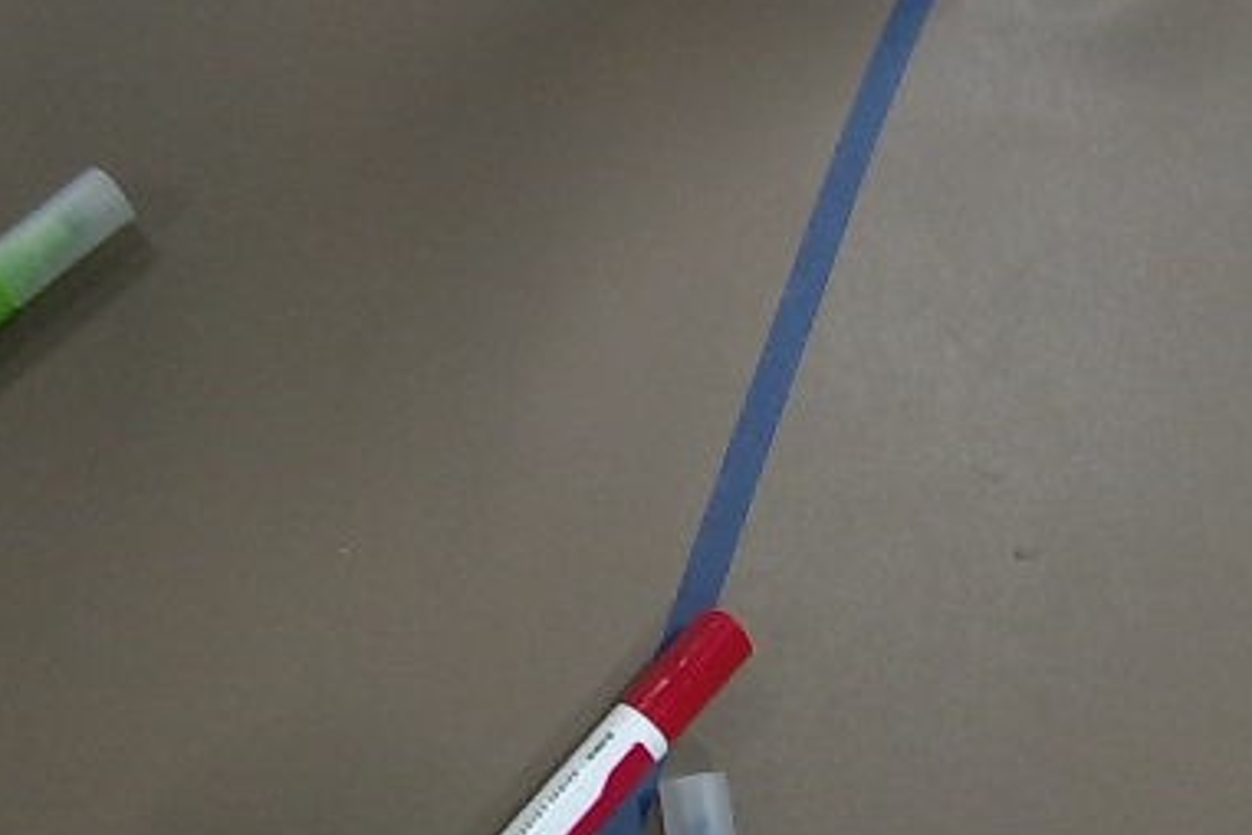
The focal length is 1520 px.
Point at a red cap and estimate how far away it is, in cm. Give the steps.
Location: (698, 662)
Edges: (648, 718), (737, 621)
Size in the image = sqrt((737 - 648)^2 + (718 - 621)^2) = 132 px
Physical size: about 3.0 cm
Distance = focal length * physical size / size in the image = 1520 * 3.0 / 132 = 34.5 cm
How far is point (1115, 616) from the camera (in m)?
0.38
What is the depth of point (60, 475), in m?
0.34
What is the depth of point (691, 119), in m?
0.41
